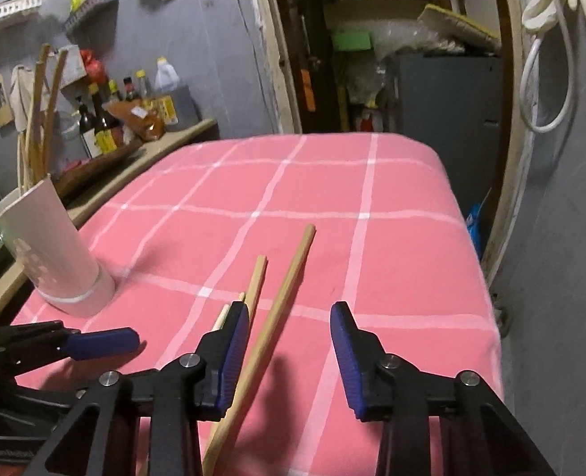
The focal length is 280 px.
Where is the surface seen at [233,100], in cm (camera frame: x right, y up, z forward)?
(-18.0, 42.3, 75.6)

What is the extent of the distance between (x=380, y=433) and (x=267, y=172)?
302 mm

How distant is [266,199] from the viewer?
29.2cm

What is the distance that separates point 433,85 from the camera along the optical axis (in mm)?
828

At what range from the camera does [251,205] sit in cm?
28.9

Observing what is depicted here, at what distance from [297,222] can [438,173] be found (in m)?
0.182

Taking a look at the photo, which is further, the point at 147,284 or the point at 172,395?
the point at 147,284

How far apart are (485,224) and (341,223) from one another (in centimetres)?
95.7

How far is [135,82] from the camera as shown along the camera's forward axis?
2.503 feet

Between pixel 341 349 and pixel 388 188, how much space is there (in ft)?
0.679

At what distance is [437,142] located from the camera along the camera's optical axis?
96.3cm

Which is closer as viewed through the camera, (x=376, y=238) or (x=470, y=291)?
(x=470, y=291)

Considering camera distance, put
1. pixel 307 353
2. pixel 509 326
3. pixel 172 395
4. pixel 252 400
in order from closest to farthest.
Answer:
pixel 172 395, pixel 252 400, pixel 307 353, pixel 509 326

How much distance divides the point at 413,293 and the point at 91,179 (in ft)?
2.080

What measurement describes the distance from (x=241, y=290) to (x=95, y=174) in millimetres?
512

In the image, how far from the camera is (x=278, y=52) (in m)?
0.642

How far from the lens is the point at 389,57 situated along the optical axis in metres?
0.979

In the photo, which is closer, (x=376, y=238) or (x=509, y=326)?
(x=376, y=238)

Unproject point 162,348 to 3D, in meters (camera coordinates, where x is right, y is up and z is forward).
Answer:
(-0.092, -0.079, 0.168)

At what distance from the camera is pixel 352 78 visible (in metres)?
1.675

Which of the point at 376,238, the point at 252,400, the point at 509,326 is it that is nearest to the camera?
the point at 252,400

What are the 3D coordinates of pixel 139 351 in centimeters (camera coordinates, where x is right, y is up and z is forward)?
(-11.3, -8.4, 16.8)

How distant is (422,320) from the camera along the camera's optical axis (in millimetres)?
154
